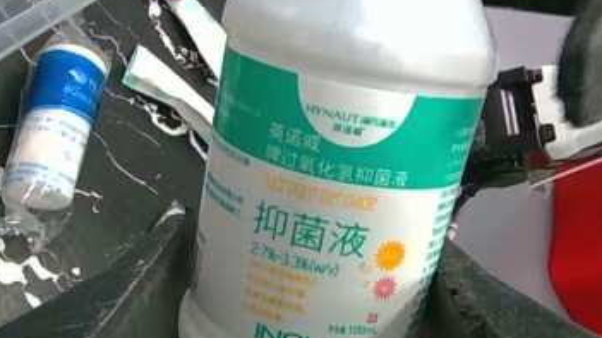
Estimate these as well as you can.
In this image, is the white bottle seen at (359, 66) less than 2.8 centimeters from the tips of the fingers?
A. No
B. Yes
A.
